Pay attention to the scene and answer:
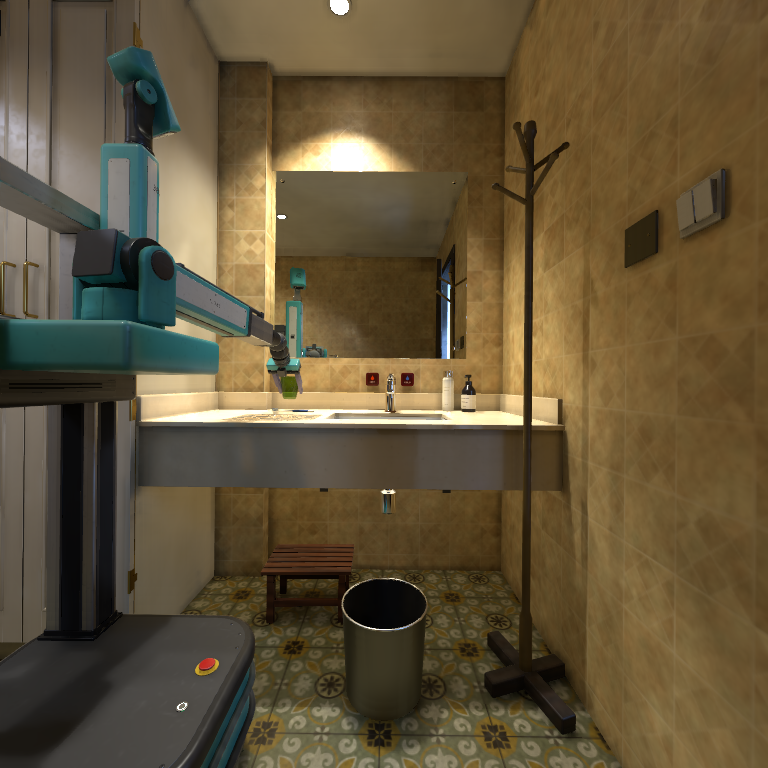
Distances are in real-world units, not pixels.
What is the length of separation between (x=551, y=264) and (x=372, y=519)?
1.353 meters

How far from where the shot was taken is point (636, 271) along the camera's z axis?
0.815 metres

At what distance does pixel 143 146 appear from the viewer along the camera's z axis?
89.3cm

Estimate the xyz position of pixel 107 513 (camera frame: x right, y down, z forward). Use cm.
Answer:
(-72.1, 33.8, 92.9)

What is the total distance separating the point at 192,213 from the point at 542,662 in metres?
2.052

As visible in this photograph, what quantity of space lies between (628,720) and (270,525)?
4.779ft

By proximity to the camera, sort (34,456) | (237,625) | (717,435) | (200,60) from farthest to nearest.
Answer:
1. (200,60)
2. (34,456)
3. (237,625)
4. (717,435)

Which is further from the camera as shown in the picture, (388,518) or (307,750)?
(388,518)

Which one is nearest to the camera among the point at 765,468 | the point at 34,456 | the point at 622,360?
the point at 765,468

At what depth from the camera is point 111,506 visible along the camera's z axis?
942mm

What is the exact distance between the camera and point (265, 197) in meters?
1.672

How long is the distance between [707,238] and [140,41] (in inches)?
65.97

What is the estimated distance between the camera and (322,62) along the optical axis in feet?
5.501

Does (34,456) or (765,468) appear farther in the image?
(34,456)

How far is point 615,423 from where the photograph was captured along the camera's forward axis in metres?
0.884

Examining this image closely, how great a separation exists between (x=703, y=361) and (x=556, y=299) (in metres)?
0.608

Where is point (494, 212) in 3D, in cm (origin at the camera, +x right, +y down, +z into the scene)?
(54.1, -84.0, 174.4)

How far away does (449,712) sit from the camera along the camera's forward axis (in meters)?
0.987

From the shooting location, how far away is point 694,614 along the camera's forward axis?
65.4cm

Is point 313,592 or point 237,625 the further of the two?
point 313,592

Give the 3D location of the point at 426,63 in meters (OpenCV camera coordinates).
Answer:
(0.200, -1.509, 1.677)

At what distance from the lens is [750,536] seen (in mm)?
555

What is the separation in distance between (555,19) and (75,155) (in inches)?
65.05
